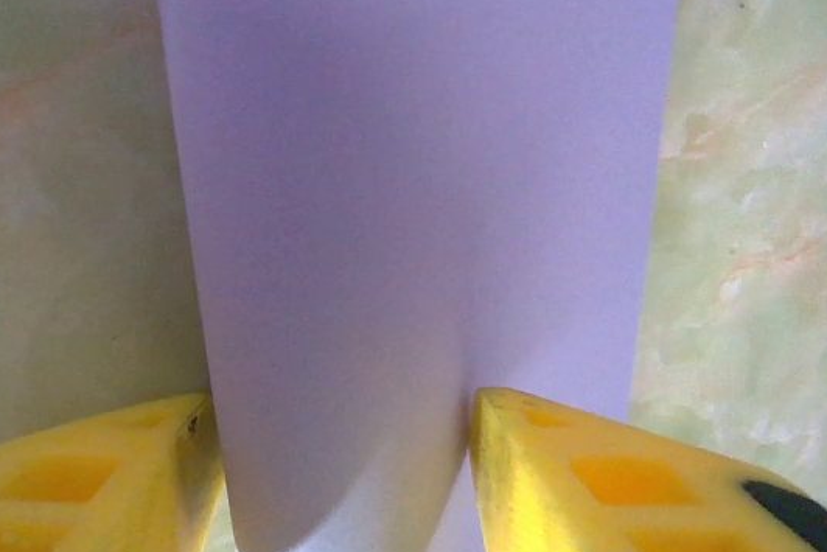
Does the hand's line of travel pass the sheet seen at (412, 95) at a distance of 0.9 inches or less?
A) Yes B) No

B

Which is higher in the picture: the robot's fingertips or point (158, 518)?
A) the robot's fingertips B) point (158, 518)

A

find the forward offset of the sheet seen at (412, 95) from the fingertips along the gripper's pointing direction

1.0 centimeters

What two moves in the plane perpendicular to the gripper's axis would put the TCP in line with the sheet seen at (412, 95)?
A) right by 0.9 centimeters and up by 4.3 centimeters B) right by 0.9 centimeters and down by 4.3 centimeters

A

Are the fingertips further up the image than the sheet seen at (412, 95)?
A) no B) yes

A

